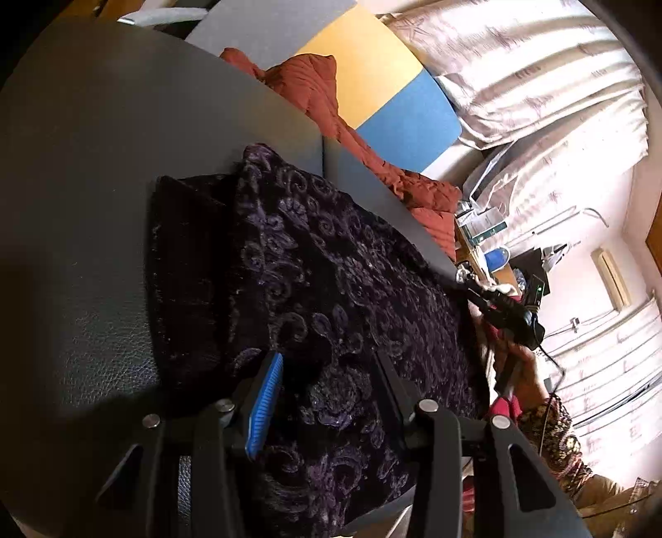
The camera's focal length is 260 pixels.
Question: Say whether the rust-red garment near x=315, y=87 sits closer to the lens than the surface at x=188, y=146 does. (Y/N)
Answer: N

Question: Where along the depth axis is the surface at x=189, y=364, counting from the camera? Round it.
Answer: 11 centimeters

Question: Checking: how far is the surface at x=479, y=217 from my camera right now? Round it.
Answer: 134 centimeters

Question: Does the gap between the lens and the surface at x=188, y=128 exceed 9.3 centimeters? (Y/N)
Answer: Y

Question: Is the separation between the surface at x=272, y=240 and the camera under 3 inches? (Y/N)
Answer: N

